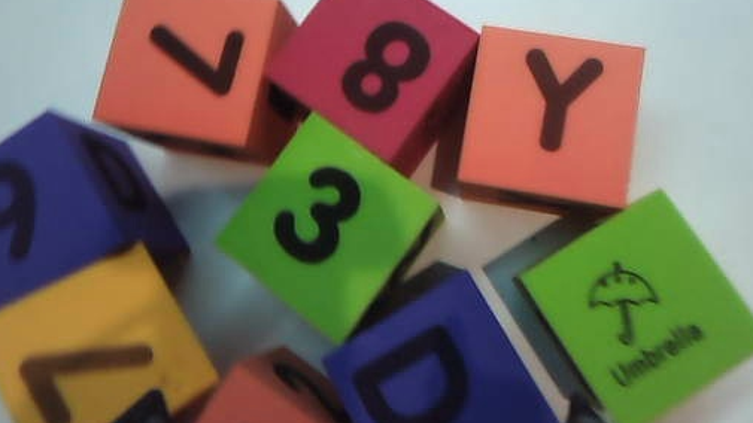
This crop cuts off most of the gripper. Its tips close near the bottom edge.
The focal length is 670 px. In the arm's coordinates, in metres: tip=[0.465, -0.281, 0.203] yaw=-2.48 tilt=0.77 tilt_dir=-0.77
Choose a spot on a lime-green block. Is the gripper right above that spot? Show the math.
Lime-green block: pixel (640, 303)
Going straight down, the gripper lands at: (439, 372)
Offset right in the picture ≈ 0.057 m
Offset up in the picture ≈ 0.021 m
Picture right, in the arm's axes = (cos(yaw), sin(yaw)) = (cos(-2.48), sin(-2.48)) = (-0.789, -0.614)
Picture up, in the arm's axes = (-sin(yaw), cos(yaw)) = (0.614, -0.789)
Move = offset right × picture right + offset up × picture up = 0.057 × (-0.789, -0.614) + 0.021 × (0.614, -0.789) = (-0.032, -0.052) m
Target = tip + move = (0.465, -0.281) + (-0.032, -0.052) = (0.433, -0.333) m
Distance to move = √((-0.032)² + (-0.052)²) = 0.061 m
Lined up (within 0.02 m)? 0.061 ≥ 0.02, so no
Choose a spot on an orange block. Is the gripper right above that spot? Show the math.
Orange block: pixel (553, 102)
Going straight down, the gripper lands at: (439, 372)
Offset right in the picture ≈ 0.033 m
Offset up in the picture ≈ 0.080 m
Picture right, in the arm's axes = (cos(yaw), sin(yaw)) = (cos(-2.48), sin(-2.48)) = (-0.789, -0.614)
Picture up, in the arm's axes = (-sin(yaw), cos(yaw)) = (0.614, -0.789)
Move = offset right × picture right + offset up × picture up = 0.033 × (-0.789, -0.614) + 0.080 × (0.614, -0.789) = (0.023, -0.083) m
Target = tip + move = (0.465, -0.281) + (0.023, -0.083) = (0.488, -0.364) m
Distance to move = √(0.023² + (-0.083)²) = 0.086 m
Lined up (within 0.02 m)? 0.086 ≥ 0.02, so no
